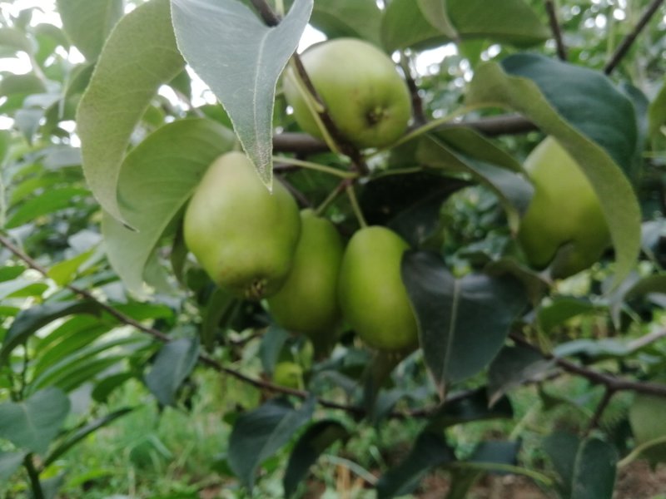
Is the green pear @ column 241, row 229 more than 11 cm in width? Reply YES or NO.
NO
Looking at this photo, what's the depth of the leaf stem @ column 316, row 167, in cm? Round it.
Approximately 48 cm.
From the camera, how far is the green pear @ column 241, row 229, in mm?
About 430 mm from the camera.
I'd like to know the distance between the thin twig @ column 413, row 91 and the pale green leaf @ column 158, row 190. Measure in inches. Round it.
7 in
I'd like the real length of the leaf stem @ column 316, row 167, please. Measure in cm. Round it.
Looks like 5 cm.
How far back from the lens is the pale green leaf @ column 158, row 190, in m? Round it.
Estimated at 0.46 m.
